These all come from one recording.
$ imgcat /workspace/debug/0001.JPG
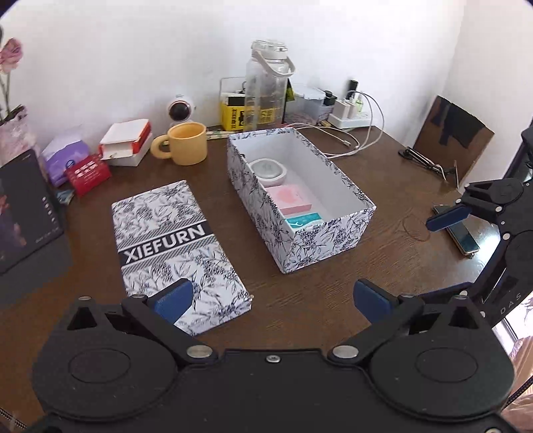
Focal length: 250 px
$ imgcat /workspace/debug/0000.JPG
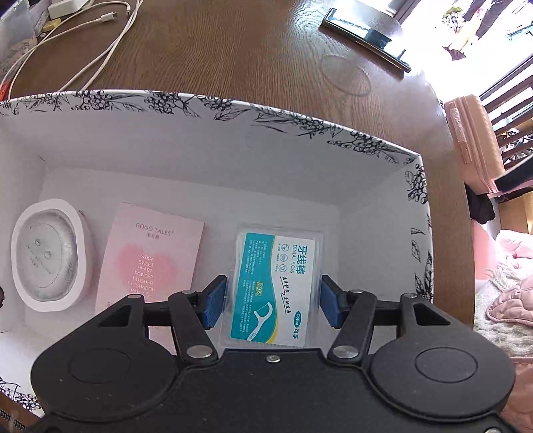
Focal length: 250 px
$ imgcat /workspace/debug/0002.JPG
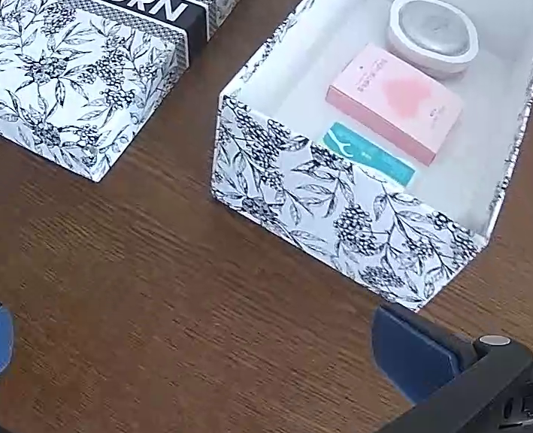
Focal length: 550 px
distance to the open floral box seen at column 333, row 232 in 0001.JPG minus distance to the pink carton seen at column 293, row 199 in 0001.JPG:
-4.7 inches.
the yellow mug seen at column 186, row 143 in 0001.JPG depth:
20.1 inches.
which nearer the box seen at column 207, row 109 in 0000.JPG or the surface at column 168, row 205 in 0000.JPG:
The box seen at column 207, row 109 in 0000.JPG.
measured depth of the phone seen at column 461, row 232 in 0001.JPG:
18.9 inches.
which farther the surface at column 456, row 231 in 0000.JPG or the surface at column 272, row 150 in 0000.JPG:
The surface at column 456, row 231 in 0000.JPG.
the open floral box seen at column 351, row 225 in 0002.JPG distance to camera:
11.8 inches.
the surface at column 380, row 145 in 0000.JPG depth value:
4.4 inches.
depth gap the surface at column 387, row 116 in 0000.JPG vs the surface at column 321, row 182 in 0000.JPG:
3.6 inches.
